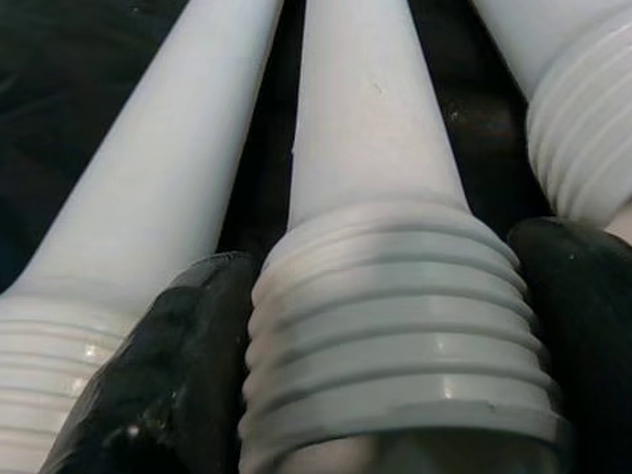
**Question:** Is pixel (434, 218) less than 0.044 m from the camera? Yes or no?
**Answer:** No.

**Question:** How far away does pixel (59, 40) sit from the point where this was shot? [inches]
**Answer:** 8.6 in or so.

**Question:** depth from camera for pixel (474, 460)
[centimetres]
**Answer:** The camera is 7.8 cm from pixel (474, 460).

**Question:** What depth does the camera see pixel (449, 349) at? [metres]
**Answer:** Looks like 0.063 m.

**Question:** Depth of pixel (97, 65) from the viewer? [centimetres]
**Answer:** About 20.1 cm from the camera.

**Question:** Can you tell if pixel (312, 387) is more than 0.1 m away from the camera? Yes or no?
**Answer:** No.

